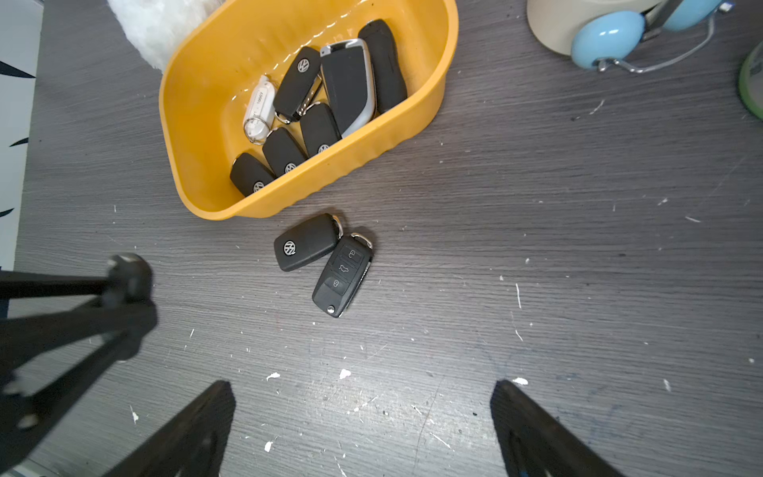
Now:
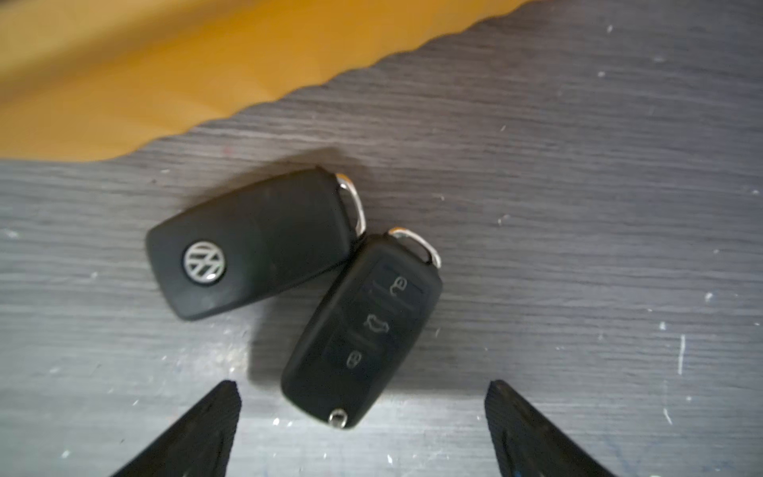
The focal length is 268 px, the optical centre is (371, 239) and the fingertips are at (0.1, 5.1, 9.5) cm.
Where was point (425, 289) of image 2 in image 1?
[362, 255]
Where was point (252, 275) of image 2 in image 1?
[303, 252]
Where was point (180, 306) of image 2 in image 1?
[282, 265]
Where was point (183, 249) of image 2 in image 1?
[284, 244]
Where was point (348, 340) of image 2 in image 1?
[333, 275]
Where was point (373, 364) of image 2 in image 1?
[343, 285]
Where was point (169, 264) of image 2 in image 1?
[279, 249]
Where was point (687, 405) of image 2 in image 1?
[531, 329]
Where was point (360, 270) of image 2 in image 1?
[337, 249]
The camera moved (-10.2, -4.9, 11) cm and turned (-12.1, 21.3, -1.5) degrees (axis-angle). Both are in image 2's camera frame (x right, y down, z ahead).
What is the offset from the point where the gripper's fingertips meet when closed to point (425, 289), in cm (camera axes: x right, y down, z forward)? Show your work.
Same point in image 1: (362, 255)
Lens distortion: small
Corrected for the turn = (362, 255) rotated by (12.1, -21.3, 1.5) degrees = (255, 195)
Shift in x = 255 - 425 = -170 px
Pixels from centre = 255 - 371 = -116 px
Depth = (focal length * move right - pixels from centre * move ahead) / shift = (268 * (-10.2) - (-116) * 11) / (-170) = (-2733.6 - (-1276)) / (-170) = -1457.6 / (-170) = 8.6 cm
Right of the camera = (x - centre x) * depth / focal length = (425 - 371) * 8.6 / 268 = 1.7 cm
Down from the camera = (y - centre y) * depth / focal length = (289 - 239) * 8.6 / 268 = 1.6 cm
From the fingertips = (right, down, depth) - fingertips = (1.7, 1.6, 8.6) - (0.1, 5.1, 9.5) = (1.6, -3.5, -0.9) cm
If I closed now, would that point be between the fingertips? no
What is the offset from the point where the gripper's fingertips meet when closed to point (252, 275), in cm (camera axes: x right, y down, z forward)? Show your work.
Same point in image 1: (303, 252)
Lens distortion: small
Corrected for the turn = (303, 252) rotated by (12.1, -21.3, 1.5) degrees = (178, 188)
Shift in y = 188 - 275 = -87 px
Pixels from centre = 188 - 239 = -51 px
Depth = (focal length * move down - pixels from centre * move ahead) / shift = (268 * (-4.9) - (-51) * 11) / (-87) = (-1313.2 - (-561)) / (-87) = -752.2 / (-87) = 8.6 cm
Right of the camera = (x - centre x) * depth / focal length = (252 - 371) * 8.6 / 268 = -3.8 cm
Down from the camera = (y - centre y) * depth / focal length = (275 - 239) * 8.6 / 268 = 1.2 cm
From the fingertips = (right, down, depth) - fingertips = (-3.8, 1.2, 8.6) - (0.1, 5.1, 9.5) = (-3.9, -3.9, -0.9) cm
If I closed now, would that point be between the fingertips? no
